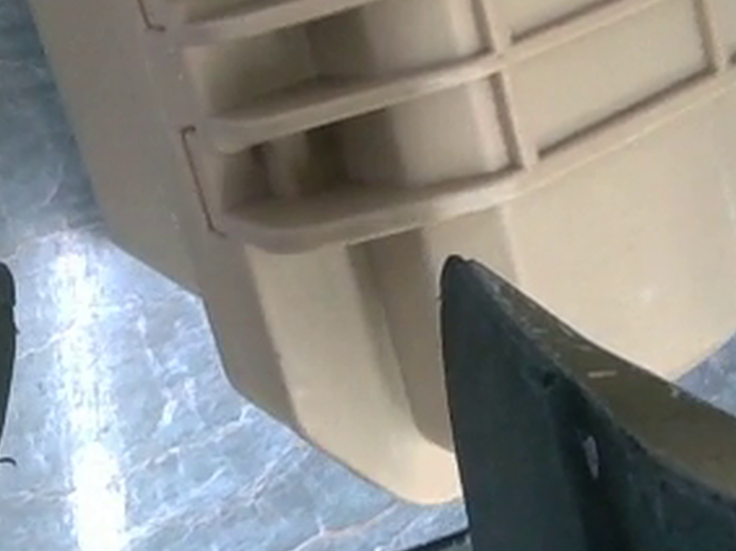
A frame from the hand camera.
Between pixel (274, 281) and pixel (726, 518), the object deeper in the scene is pixel (274, 281).
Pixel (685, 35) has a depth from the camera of 17.6 cm.
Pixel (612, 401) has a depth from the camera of 9.7 cm.
